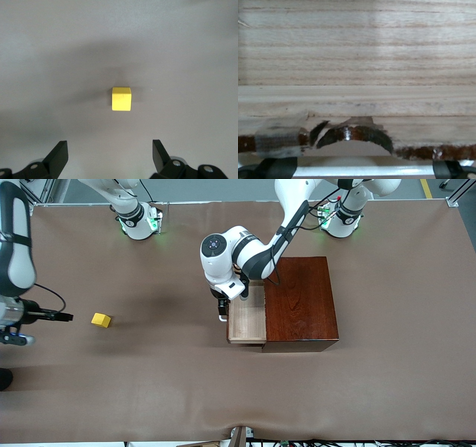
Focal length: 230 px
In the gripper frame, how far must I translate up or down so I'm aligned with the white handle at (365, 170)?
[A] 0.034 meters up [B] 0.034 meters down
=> B
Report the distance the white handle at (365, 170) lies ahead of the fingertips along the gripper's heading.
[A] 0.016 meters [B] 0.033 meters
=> B
